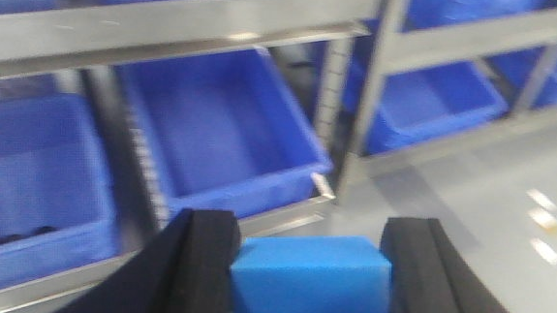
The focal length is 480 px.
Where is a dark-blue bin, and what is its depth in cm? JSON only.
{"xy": [52, 172], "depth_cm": 103.5}
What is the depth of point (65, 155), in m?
1.057
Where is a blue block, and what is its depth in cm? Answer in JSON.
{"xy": [311, 296], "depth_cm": 10.5}
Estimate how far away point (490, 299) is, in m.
0.087
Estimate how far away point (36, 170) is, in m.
1.035
